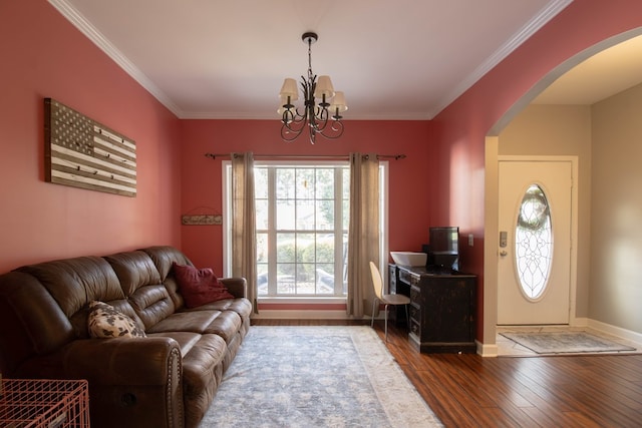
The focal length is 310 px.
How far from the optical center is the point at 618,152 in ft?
12.2

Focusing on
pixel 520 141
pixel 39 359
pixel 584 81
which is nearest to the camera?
pixel 39 359

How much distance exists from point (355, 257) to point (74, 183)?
10.3ft

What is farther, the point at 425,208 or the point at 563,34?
the point at 425,208

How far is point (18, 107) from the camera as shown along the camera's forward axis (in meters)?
1.84

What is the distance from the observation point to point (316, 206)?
4.58 m

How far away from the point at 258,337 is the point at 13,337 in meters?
2.32

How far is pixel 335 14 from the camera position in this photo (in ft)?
7.50

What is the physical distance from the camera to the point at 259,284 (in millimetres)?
4543

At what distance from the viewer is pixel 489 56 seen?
2.90 metres

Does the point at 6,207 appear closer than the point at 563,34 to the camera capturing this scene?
Yes

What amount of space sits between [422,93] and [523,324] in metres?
3.18

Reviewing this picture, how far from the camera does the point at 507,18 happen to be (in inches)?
92.4

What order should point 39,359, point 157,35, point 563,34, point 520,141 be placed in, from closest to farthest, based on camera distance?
point 39,359 < point 563,34 < point 157,35 < point 520,141

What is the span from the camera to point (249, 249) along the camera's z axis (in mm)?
4211

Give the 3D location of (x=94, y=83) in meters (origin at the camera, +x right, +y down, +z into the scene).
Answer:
(-1.84, -1.06, 2.54)

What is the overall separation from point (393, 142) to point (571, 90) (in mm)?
2086

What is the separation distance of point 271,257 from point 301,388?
2.24 metres

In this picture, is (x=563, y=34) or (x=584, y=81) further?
(x=584, y=81)

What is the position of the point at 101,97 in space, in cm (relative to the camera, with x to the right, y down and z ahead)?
(-185, -98, 263)

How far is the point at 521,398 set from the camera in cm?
238

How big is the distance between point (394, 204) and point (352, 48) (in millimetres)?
2304

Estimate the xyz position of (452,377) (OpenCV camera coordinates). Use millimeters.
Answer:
(1148, 1423, 2713)
